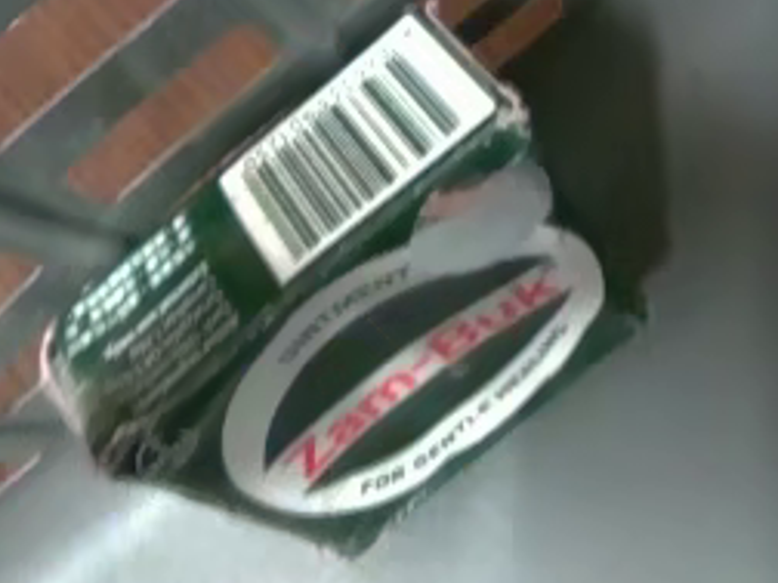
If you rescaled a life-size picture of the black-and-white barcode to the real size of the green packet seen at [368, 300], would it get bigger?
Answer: yes
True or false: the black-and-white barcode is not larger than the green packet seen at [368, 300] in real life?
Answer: true
